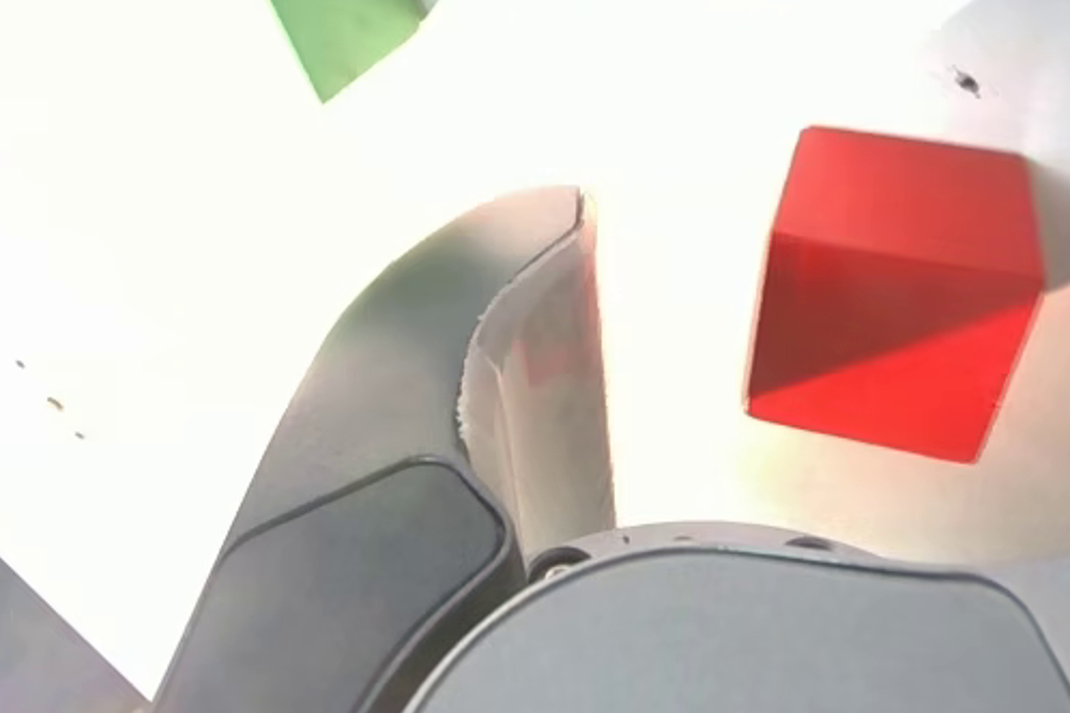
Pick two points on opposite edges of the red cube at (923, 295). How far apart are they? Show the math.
Physical span ≈ 3.6 cm
Opposite edges: (766, 264), (1032, 317)
Span in pixels = √((1032 - 766)² + (317 - 264)²) = 271 px
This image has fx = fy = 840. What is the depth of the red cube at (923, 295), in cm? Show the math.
Distance from the camera = focal length · physical span / span in pixels = 840 · 3.6 / 271 = 11.2 cm
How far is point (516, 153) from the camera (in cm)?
18.2
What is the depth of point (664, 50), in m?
0.158
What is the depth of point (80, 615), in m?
0.450
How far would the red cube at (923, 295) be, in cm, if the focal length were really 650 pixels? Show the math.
Distance from the camera = focal length · physical span / span in pixels = 650 · 3.6 / 271 = 8.6 cm
